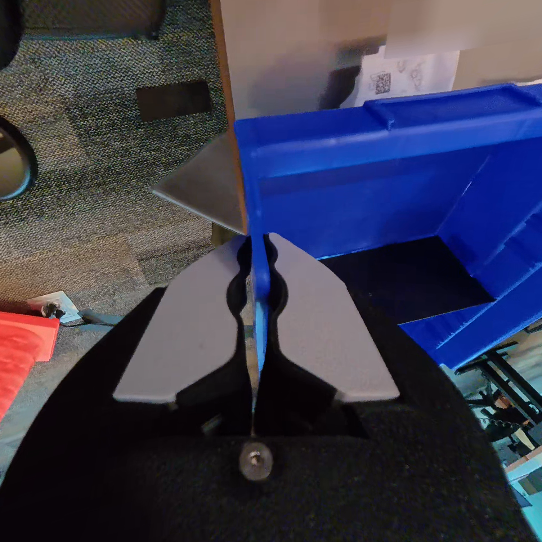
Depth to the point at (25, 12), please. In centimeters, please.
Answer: ~15.4 cm
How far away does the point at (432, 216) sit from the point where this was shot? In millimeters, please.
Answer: ~256 mm
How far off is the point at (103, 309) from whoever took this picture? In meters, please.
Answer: ~1.128 m
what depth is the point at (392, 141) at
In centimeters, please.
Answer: ~12.2 cm
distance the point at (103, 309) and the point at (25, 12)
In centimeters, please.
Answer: ~114.5 cm
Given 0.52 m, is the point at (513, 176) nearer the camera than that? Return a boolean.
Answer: true
